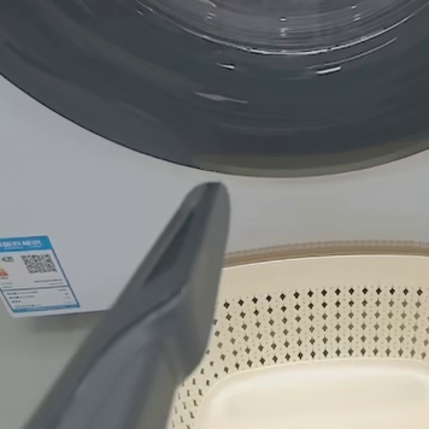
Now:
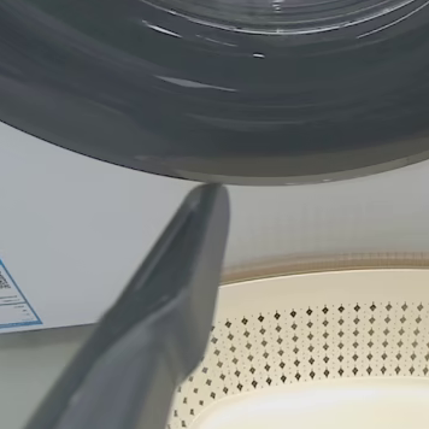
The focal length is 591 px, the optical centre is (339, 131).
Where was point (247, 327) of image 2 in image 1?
[257, 305]
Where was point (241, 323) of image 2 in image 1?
[252, 302]
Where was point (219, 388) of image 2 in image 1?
[232, 363]
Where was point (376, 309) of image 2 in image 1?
[368, 292]
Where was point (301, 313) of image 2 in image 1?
[304, 295]
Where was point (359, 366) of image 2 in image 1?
[354, 347]
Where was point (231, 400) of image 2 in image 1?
[242, 376]
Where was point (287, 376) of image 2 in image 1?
[291, 355]
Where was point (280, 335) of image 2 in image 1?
[285, 315]
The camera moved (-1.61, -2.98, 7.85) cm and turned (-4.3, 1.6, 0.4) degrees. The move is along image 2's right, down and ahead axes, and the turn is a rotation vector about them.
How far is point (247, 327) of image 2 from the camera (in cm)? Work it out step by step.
In image 1: (257, 305)
Lens distortion: small
Corrected for the turn = (257, 305) rotated by (4.3, -1.6, -0.4) degrees = (243, 259)
Disparity in y = 259 - 327 = -68 px
Pixels from centre = 259 - 131 = 128 px
Depth = (focal length * move down - pixels from centre * move ahead) / disparity = (591 * (-2.98) - 128 * 7.85) / (-68) = (-1761.18 - 1004.8) / (-68) = -2765.98 / (-68) = 40.7 cm
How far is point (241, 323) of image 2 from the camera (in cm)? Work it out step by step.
In image 1: (252, 302)
Lens distortion: small
Corrected for the turn = (252, 302) rotated by (4.3, -1.6, -0.4) degrees = (238, 256)
Disparity in y = 256 - 323 = -67 px
Pixels from centre = 256 - 131 = 125 px
Depth = (focal length * move down - pixels from centre * move ahead) / disparity = (591 * (-2.98) - 125 * 7.85) / (-67) = (-1761.18 - 981.25) / (-67) = -2742.43 / (-67) = 40.9 cm
